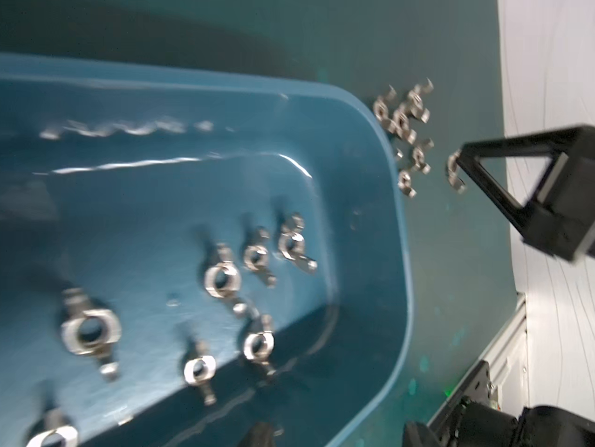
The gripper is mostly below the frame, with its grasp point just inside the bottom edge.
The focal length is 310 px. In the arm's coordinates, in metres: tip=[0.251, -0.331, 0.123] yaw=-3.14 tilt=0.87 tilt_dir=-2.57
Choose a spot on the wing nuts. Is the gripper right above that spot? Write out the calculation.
Wing nuts: pixel (222, 277)
Spot straight below the gripper: (200, 358)
Gap right in the picture ≈ 0.012 m
Gap up in the picture ≈ 0.041 m
Picture right, in the arm's axes = (cos(yaw), sin(yaw)) = (cos(-3.14), sin(-3.14)) = (-1.000, -0.002)
Picture up, in the arm's axes = (-sin(yaw), cos(yaw)) = (0.002, -1.000)
Move = gap right × picture right + gap up × picture up = 0.012 × (-1.000, -0.002) + 0.041 × (0.002, -1.000) = (-0.012, -0.041) m
Goal = tip + move = (0.251, -0.331) + (-0.012, -0.041) = (0.239, -0.372) m
Length of the move = √((-0.012)² + (-0.041)²) = 0.043 m
Lined up (within 0.02 m)? 0.043 ≥ 0.02, so no
